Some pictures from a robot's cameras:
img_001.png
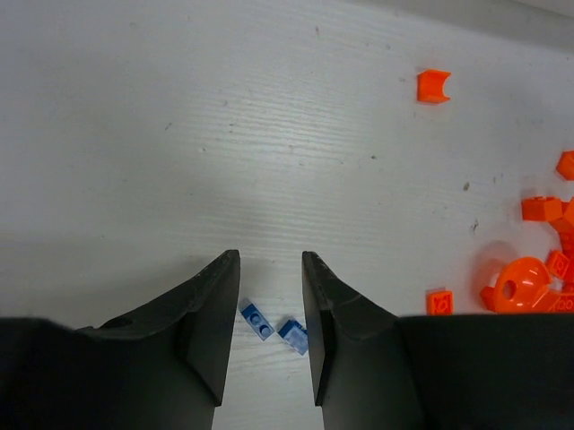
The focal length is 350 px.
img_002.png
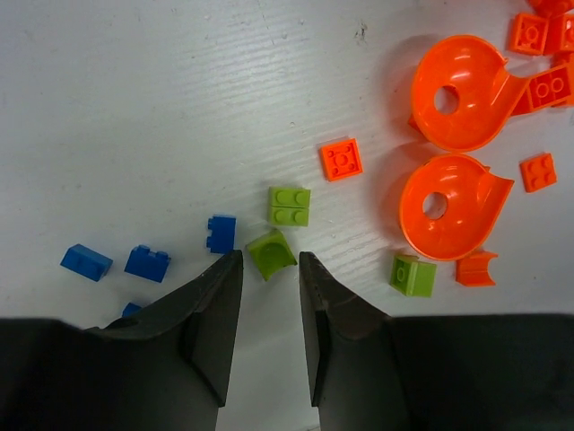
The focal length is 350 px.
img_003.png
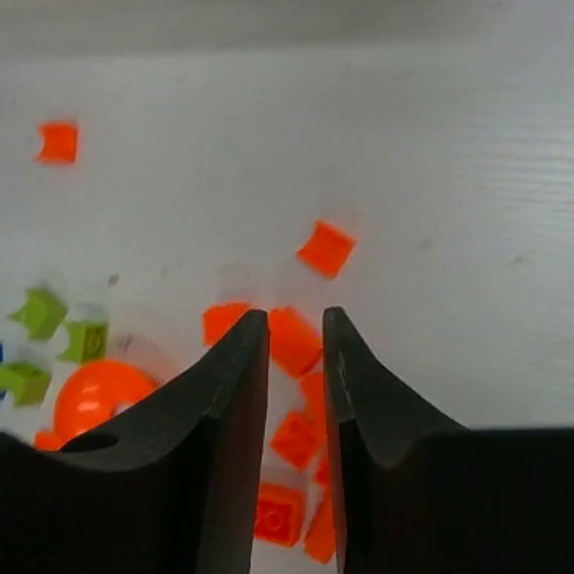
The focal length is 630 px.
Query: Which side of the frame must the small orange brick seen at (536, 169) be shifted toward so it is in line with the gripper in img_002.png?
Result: Left.
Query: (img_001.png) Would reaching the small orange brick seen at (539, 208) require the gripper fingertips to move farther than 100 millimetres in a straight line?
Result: Yes.
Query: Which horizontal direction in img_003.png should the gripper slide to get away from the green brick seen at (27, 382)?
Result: Right.
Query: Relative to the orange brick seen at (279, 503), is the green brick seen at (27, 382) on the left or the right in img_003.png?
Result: Left.
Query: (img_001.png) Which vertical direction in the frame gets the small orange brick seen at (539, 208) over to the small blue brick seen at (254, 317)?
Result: Down.
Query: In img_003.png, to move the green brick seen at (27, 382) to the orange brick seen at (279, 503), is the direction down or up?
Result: Down.
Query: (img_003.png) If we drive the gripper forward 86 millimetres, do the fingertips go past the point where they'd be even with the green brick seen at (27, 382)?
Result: Yes.
